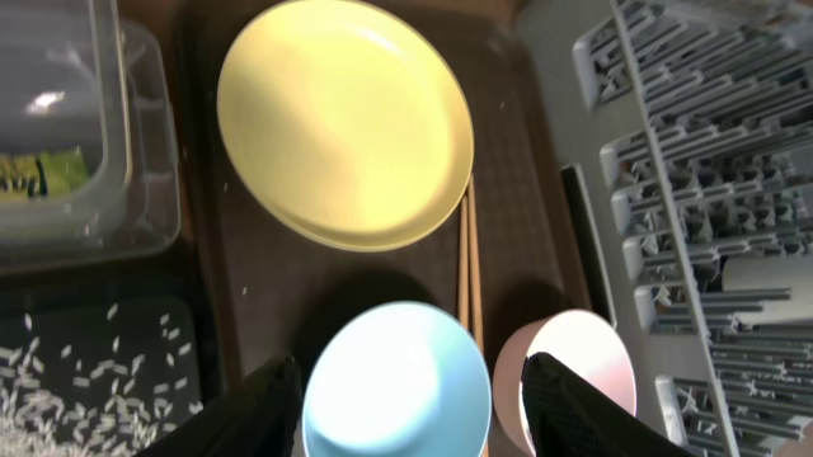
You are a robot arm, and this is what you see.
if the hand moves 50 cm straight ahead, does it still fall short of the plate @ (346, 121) no
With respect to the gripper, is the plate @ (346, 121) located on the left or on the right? left
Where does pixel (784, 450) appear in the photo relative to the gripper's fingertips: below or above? below
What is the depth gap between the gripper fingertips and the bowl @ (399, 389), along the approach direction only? 13.4 cm
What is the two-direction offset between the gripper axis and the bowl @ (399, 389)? left: 0.6 cm and down: 15.0 cm
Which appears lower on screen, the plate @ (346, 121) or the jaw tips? the jaw tips
